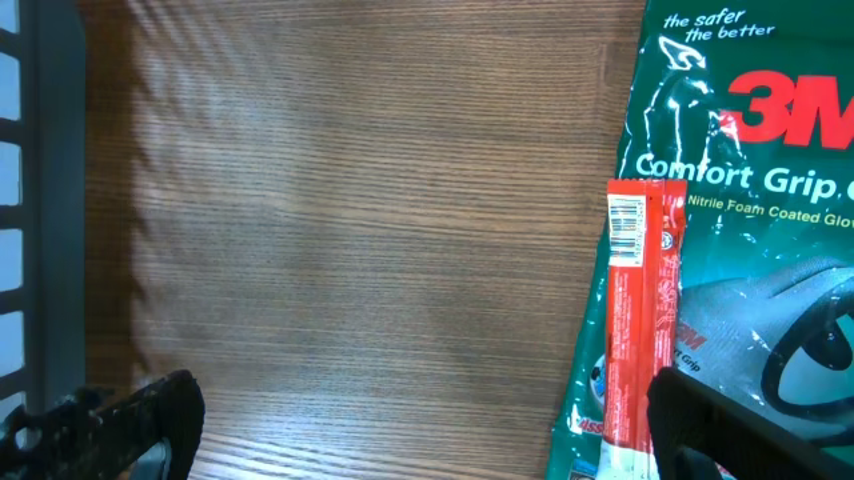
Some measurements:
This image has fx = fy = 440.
Which one is less far from the gripper tips: the packet located at (739, 128) or the red stick pack located at (645, 200)? Answer: The red stick pack
